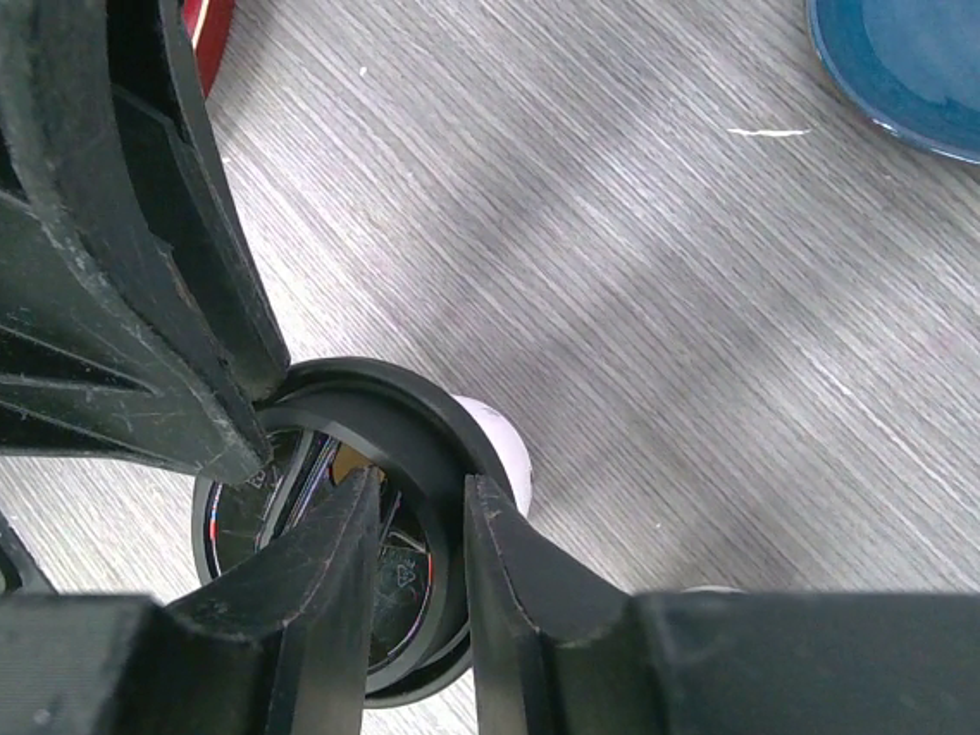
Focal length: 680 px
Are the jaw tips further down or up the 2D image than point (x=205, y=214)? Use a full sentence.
In the 2D image, the jaw tips appear further down.
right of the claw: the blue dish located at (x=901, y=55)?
Yes
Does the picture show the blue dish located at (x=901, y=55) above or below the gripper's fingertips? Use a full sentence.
In the picture, the blue dish located at (x=901, y=55) is above the gripper's fingertips.
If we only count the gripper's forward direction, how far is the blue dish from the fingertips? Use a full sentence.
The blue dish lies ahead of the gripper tips, along the gripper axis, by 14.1 cm.
